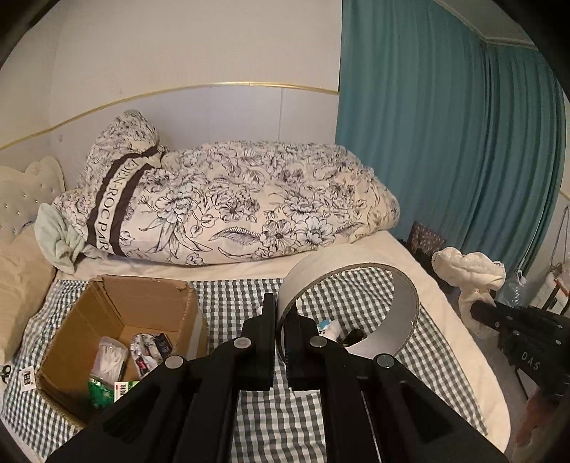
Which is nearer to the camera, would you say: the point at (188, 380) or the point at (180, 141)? The point at (188, 380)
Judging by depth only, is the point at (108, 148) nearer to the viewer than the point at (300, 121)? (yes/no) Yes
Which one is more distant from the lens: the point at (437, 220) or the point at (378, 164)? The point at (437, 220)
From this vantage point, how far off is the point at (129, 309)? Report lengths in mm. 360 mm
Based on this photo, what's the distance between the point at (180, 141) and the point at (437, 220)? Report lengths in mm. 2177 mm
